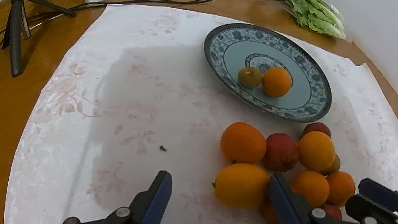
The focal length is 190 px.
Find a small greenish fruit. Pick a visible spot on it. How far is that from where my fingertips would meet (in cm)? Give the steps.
Where the fingertips would meet: at (218, 175), depth ≈ 13.1 cm
Small greenish fruit: at (249, 76), depth ≈ 18.2 cm
Forward = object depth − fingertip depth = 18.2 − 13.1 = 5.1 cm
Right of the fingertips ≈ 3.0 cm
Down from the fingertips ≈ -8.3 cm
Distance = √(forward² + right² + down²) = √(5.1² + 3.0² + (-8.3)²) = 10.2 cm
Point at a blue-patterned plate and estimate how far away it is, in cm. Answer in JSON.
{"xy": [314, 88], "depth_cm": 23.2}
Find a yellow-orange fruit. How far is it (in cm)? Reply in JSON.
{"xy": [241, 185], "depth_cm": 11.6}
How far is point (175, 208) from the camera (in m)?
0.123
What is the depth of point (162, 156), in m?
0.140
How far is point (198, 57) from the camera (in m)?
0.212
